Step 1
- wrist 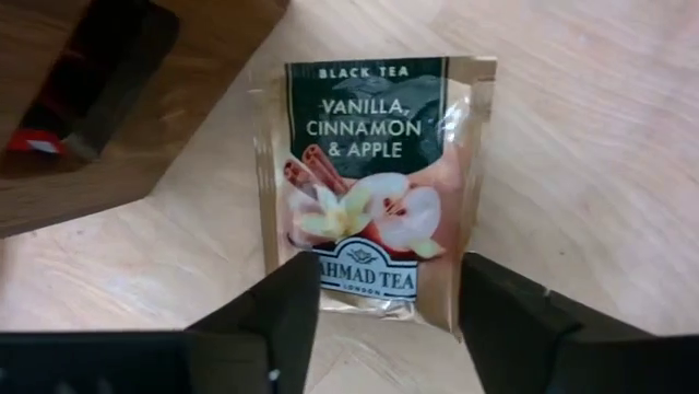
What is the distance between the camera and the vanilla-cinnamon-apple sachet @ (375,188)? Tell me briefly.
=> I'd estimate 95 mm.
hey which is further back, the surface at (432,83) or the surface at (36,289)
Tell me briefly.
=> The surface at (36,289), I'd say.
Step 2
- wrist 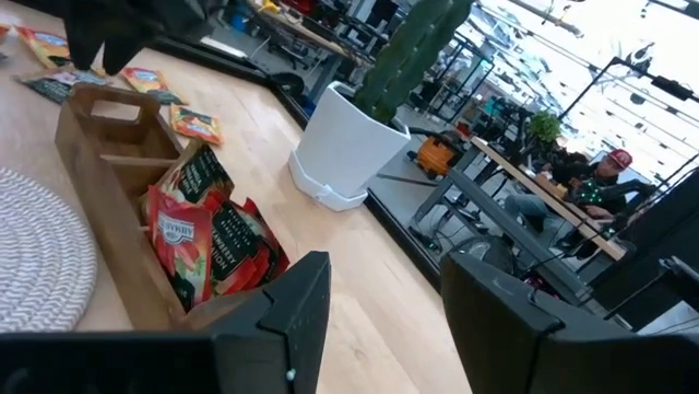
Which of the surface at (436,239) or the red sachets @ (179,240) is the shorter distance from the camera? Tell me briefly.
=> The red sachets @ (179,240) are in front.
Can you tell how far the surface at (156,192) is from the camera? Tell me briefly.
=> About 226 mm.
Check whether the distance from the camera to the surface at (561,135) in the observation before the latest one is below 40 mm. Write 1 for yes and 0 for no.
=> 0
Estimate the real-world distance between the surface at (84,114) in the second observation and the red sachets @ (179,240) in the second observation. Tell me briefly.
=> Somewhere around 171 mm.
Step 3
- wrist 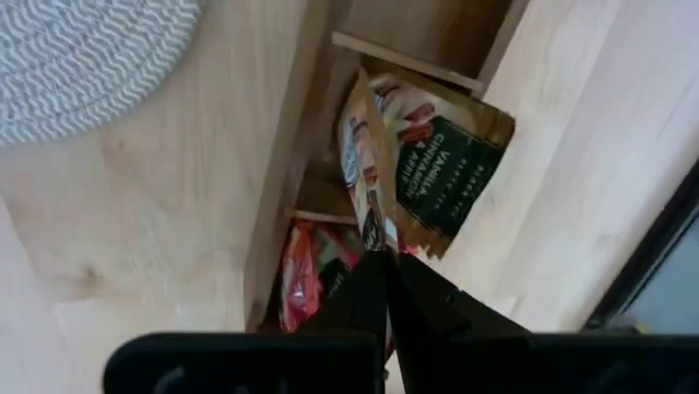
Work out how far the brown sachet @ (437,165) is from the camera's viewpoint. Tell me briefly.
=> Close to 139 mm.
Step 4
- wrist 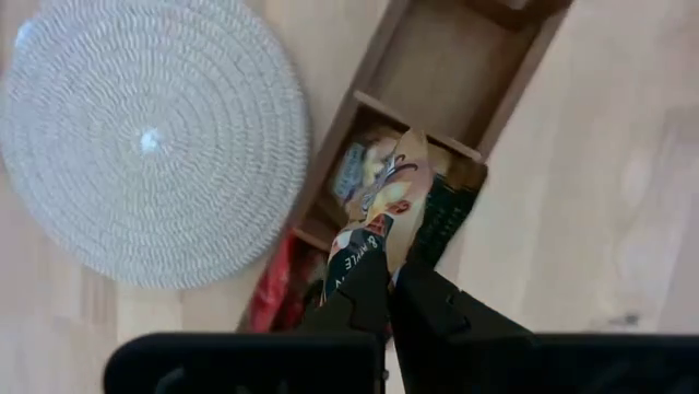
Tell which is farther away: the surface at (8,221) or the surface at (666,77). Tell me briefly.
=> That's the surface at (8,221).
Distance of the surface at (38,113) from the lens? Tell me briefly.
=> 219 mm or so.
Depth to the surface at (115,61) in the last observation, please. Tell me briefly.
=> Depth: 211 mm.
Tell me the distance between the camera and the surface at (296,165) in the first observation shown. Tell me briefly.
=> Roughly 99 mm.
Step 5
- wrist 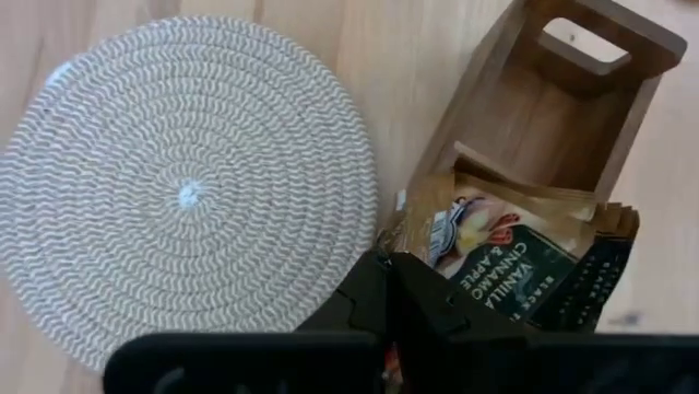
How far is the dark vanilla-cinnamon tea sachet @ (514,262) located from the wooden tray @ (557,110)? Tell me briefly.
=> That's roughly 127 mm.
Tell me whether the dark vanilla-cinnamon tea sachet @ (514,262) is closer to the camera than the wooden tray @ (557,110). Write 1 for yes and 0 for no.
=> 1
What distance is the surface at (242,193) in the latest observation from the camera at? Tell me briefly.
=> Around 183 mm.
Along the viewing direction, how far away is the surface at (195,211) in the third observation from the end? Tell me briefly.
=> 202 mm or so.
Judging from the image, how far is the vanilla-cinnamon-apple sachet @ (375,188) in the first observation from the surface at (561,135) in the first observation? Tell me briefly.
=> It's about 46 mm.
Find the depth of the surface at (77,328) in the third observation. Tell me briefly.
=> Maybe 225 mm.
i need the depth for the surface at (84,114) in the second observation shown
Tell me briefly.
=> I'd say 290 mm.
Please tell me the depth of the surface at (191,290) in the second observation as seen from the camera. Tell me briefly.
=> Depth: 209 mm.
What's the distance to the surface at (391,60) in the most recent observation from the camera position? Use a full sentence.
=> The surface at (391,60) in the most recent observation sits about 197 mm away.
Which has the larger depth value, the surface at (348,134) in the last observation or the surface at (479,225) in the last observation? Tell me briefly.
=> Probably the surface at (348,134) in the last observation.
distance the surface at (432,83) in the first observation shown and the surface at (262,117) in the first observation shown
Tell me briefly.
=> Straight line: 47 mm.
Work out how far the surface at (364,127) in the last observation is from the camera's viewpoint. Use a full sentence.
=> The surface at (364,127) in the last observation sits about 190 mm away.
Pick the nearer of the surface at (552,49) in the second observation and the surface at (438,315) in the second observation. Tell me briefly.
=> Should be the surface at (438,315) in the second observation.
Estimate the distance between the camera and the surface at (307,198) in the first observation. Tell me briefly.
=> Roughly 100 mm from the viewpoint.
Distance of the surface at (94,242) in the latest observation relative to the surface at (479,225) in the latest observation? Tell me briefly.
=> Approximately 183 mm.
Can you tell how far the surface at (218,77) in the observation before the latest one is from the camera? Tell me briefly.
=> It's roughly 209 mm from the lens.
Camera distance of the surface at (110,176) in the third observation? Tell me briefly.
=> 178 mm.
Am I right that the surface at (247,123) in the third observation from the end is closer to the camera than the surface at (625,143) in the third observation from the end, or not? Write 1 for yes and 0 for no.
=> 1
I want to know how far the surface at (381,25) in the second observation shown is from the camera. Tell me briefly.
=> Roughly 4445 mm from the viewpoint.
